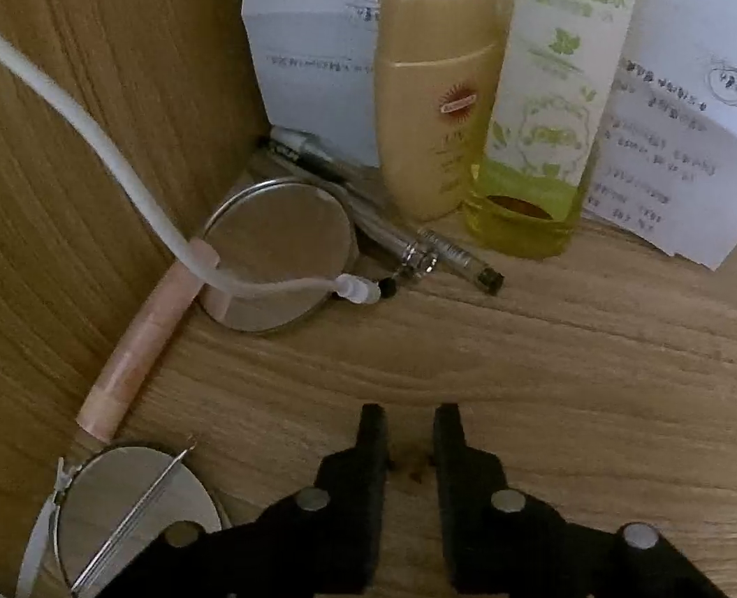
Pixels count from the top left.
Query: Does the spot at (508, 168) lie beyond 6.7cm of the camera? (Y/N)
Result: Y
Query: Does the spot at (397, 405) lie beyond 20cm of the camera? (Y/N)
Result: N
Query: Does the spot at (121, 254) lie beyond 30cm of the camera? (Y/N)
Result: N
